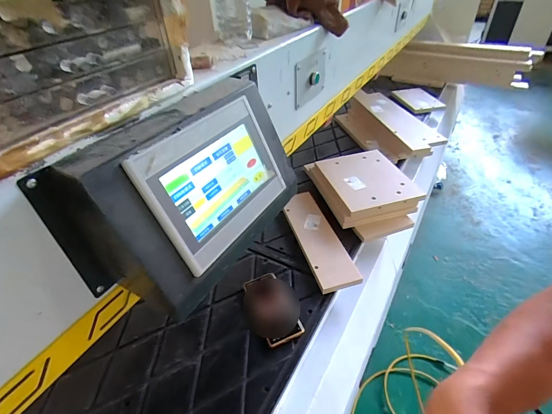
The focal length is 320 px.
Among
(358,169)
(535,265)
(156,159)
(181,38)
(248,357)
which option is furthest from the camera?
(535,265)

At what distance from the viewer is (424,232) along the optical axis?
1949 mm

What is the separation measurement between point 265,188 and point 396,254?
0.591 metres

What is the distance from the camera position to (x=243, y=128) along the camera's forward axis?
1.398 ft

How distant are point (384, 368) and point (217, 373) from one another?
3.517ft

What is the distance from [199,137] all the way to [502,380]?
382 mm

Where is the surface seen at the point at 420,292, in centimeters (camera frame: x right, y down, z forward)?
(75.9, 44.7, 166.2)

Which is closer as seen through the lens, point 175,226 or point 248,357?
point 175,226

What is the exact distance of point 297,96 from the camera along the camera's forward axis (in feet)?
2.271

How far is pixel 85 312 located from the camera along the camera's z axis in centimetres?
38.6

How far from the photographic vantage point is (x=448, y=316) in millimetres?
1592

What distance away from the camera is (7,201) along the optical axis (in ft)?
0.932

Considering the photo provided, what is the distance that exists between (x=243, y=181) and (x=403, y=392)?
1.319m

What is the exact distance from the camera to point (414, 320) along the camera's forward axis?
5.229ft

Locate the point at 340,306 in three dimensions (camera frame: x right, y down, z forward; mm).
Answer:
(144, 223, 709)

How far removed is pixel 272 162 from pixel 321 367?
1.399ft

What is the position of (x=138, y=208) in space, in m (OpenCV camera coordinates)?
(-0.138, 0.001, 0.318)

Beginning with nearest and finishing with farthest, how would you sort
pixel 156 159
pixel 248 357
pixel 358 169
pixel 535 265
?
pixel 156 159, pixel 248 357, pixel 358 169, pixel 535 265

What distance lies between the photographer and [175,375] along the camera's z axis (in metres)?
0.590

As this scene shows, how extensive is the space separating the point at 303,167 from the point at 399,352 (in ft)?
3.211

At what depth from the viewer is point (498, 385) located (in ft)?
0.898

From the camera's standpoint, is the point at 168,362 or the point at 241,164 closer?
the point at 241,164

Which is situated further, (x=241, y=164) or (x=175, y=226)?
(x=241, y=164)
